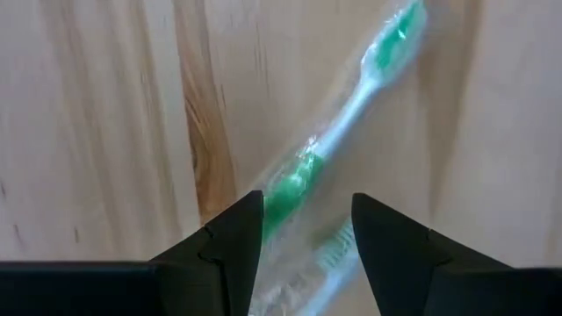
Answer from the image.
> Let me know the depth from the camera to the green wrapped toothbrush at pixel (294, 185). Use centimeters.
roughly 11.3 cm
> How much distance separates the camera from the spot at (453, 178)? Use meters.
roughly 0.128 m
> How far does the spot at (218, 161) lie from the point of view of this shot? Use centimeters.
roughly 10.7 cm
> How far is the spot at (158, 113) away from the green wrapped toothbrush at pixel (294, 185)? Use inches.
roughly 2.2 in
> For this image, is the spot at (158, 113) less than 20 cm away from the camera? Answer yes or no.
yes
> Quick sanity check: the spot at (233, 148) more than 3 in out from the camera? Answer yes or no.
yes
